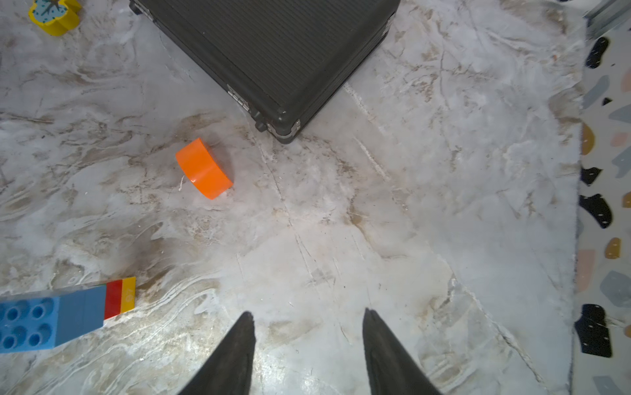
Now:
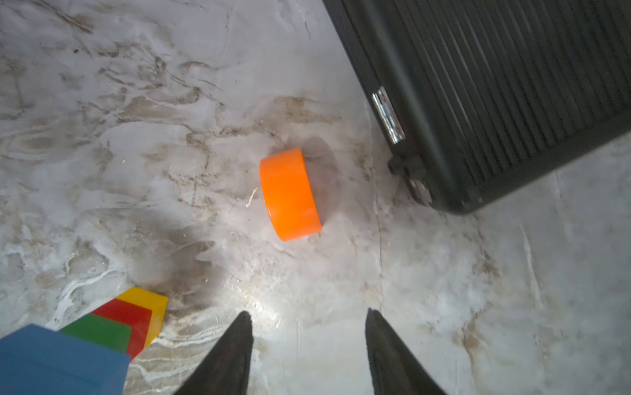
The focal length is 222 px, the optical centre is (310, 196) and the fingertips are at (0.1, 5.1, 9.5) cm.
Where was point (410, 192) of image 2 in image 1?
[277, 140]
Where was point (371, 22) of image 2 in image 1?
[206, 56]
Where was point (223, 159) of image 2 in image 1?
[156, 166]
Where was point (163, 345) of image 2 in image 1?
[138, 317]
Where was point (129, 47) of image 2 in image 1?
[80, 123]
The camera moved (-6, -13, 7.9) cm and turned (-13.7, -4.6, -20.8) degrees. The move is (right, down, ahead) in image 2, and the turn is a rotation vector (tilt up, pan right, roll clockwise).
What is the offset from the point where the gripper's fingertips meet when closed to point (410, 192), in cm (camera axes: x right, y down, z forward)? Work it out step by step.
Same point in image 1: (277, 140)
Lens distortion: small
Corrected for the turn = (277, 140) rotated by (13.7, 4.6, 20.8) degrees = (327, 74)
Shift in y = 74 − 192 = -118 px
Pixels from centre = 74 − 196 = -122 px
Depth = (focal length × move down − pixels from centre × move ahead) / shift = (222 × (-13) − (-122) × 7.9) / (-118) = (-2886 − (-963.8)) / (-118) = -1922.2 / (-118) = 16.3 cm
Right of the camera = (x − centre x) × depth / focal length = (410 − 310) × 16.3 / 222 = 7.3 cm
Down from the camera = (y − centre y) × depth / focal length = (192 − 196) × 16.3 / 222 = -0.3 cm
From the fingertips = (right, down, depth) − fingertips = (7.3, -0.3, 16.3) − (0.1, 5.1, 9.5) = (7.2, -5.4, 6.8) cm
Is that point where the fingertips would close? no
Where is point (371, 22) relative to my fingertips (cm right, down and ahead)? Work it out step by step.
Same point in image 1: (206, 56)
Lens distortion: small
Corrected for the turn = (206, 56) rotated by (13.7, 4.6, 20.8) degrees = (283, -60)
Shift in x = 283 − 371 = -88 px
Pixels from centre = 283 − 310 = -27 px
Depth = (focal length × move right − pixels from centre × move ahead) / shift = (222 × (-6) − (-27) × 7.9) / (-88) = (-1332 − (-213.3)) / (-88) = -1118.7 / (-88) = 12.7 cm
Right of the camera ≈ 3.5 cm
Down from the camera ≈ -9.3 cm
From the fingertips = (right, down, depth) − fingertips = (3.5, -9.3, 12.7) − (0.1, 5.1, 9.5) = (3.4, -14.4, 3.2) cm
Is that point where the fingertips would close? no
